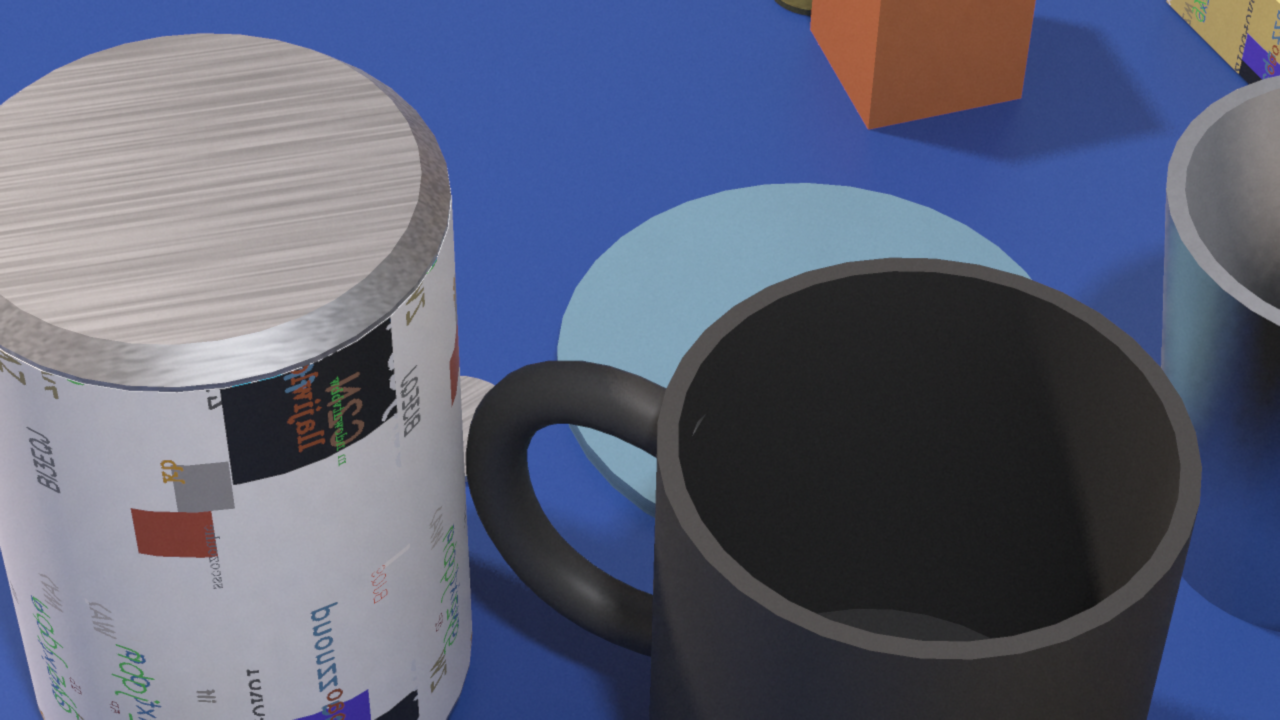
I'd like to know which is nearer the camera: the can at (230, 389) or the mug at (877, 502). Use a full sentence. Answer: Measured from the camera, the closer of the can at (230, 389) and the mug at (877, 502) is the can.
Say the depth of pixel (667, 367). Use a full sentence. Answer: From the lens, pixel (667, 367) is about 50.9 centimeters away.
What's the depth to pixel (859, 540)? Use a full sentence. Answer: From the lens, pixel (859, 540) is about 45.6 centimeters away.
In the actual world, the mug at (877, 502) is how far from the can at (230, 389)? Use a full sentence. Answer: The vector from the mug at (877, 502) to the can at (230, 389) has a length of 12.8 centimeters.
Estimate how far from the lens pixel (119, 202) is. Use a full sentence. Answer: The camera depth at pixel (119, 202) is 38.3 centimeters.
